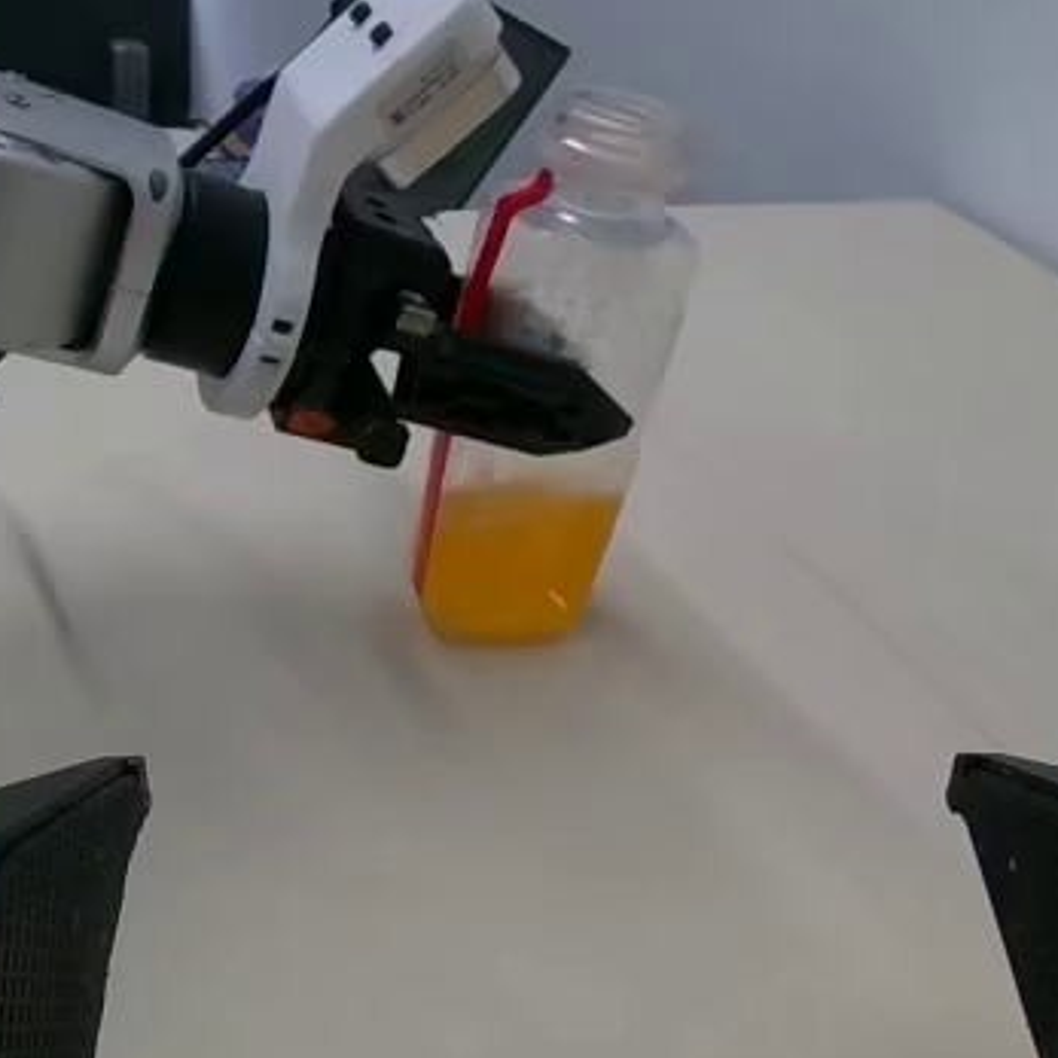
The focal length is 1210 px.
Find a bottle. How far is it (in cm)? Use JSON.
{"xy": [599, 266], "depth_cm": 31.4}
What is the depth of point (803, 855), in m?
0.348
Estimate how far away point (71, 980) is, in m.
0.084
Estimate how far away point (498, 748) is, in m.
0.367
